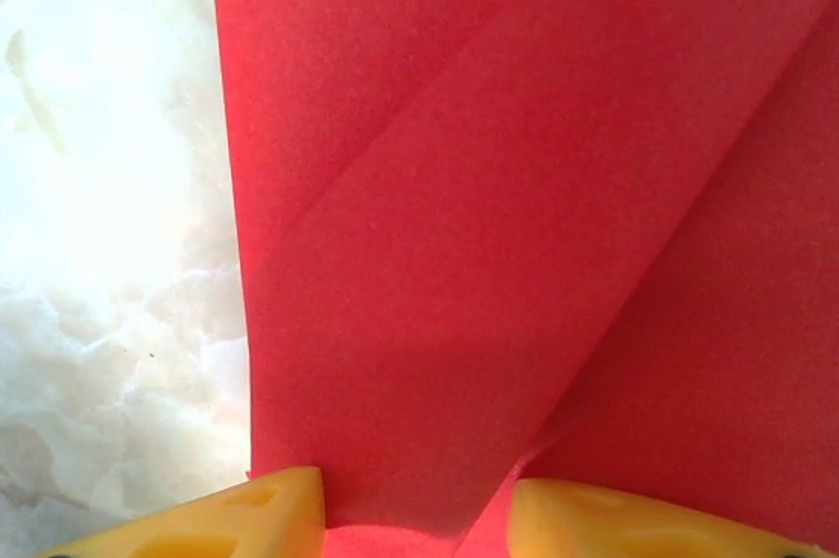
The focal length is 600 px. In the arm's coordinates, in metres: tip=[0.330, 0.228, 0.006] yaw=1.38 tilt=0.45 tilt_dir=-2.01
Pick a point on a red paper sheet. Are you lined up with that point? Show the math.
Red paper sheet: pixel (485, 98)
Where the gripper would land: (431, 494)
Error right in the image: about 0.008 m
Error up in the image: about 0.061 m
Image right, in the arm's axes = (cos(yaw), sin(yaw)) = (cos(1.38), sin(1.38)) = (0.190, 0.982)
Image up, in the arm's axes = (-sin(yaw), cos(yaw)) = (-0.982, 0.190)
Move = error right * image right + error up * image up = 0.008 * (0.190, 0.982) + 0.061 * (-0.982, 0.190) = (-0.058, 0.019) m
Target = tip + move = (0.330, 0.228) + (-0.058, 0.019) = (0.272, 0.247) m
Distance to move = sqrt((-0.058)^2 + 0.019^2) = 0.061 m
Lined up (within 0.02 m)? 0.061 >= 0.02, so no
